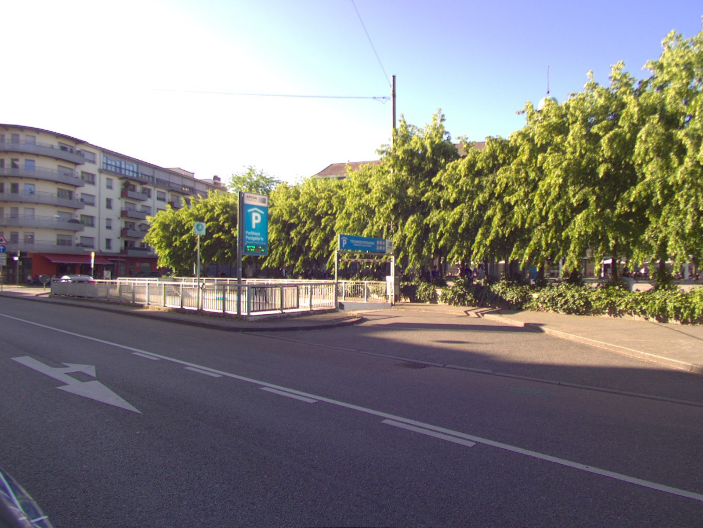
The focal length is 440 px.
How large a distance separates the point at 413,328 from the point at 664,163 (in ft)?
24.4

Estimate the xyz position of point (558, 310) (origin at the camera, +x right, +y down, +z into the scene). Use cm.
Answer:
(704, 153, 1492)

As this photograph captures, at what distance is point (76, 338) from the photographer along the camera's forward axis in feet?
34.0

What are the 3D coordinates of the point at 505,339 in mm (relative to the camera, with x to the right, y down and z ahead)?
(3657, 1721, 10383)

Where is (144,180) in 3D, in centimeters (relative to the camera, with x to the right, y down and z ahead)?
(-3254, -1272, 6878)

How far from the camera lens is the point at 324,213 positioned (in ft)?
87.6

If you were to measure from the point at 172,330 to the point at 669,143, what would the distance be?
14.1m

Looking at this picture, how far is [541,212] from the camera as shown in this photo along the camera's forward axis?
14.5 m

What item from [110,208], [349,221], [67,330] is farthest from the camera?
[110,208]

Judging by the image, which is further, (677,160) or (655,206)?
(655,206)

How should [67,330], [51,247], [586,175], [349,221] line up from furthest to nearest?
[51,247] → [349,221] → [586,175] → [67,330]

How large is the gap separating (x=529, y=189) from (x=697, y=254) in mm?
5367

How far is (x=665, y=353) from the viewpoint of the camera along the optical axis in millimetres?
8048

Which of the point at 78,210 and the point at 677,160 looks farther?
the point at 78,210

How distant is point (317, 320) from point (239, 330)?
243 cm

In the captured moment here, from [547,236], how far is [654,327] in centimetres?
428

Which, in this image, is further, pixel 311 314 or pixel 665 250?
pixel 311 314

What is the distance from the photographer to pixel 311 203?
92.5ft

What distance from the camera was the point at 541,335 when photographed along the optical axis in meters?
10.6

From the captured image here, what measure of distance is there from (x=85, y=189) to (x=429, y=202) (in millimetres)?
56033

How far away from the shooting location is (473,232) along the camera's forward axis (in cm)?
1692

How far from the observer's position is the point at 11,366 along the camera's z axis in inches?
276

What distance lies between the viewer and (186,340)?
1028 cm
